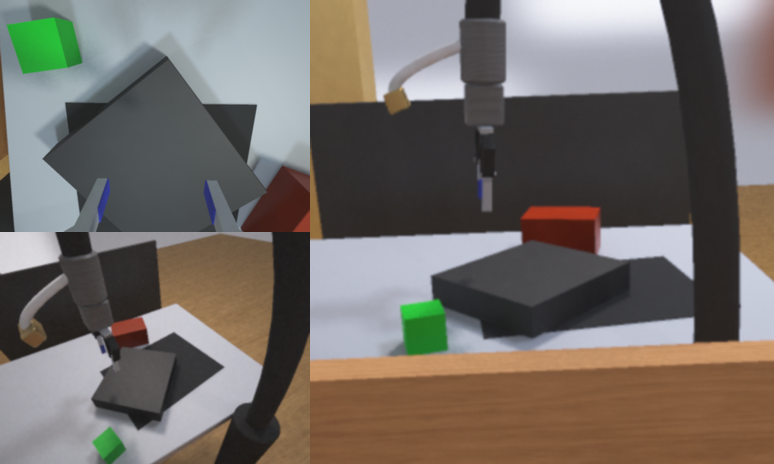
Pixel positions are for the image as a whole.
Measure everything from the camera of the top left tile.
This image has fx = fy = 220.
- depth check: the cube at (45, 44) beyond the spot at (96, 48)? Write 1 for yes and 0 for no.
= 0
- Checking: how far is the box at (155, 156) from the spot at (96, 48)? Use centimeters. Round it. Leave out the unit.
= 14
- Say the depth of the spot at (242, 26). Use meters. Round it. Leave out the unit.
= 0.23
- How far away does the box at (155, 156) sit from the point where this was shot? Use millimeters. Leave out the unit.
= 237
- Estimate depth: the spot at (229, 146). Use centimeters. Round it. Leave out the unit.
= 23
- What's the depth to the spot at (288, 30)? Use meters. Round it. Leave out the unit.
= 0.23
